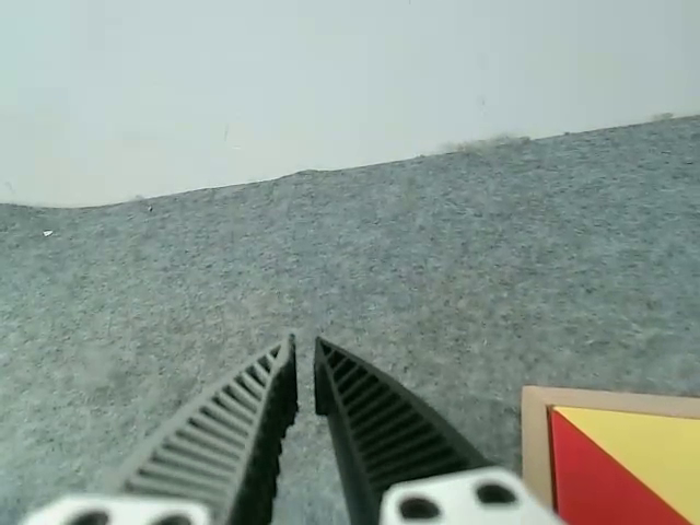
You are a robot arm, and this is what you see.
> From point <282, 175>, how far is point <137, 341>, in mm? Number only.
187
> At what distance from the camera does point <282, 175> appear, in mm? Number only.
415
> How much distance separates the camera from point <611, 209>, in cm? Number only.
28.1
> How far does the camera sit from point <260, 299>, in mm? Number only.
294
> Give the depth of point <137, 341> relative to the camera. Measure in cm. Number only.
28.9
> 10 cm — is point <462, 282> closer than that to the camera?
Nope.
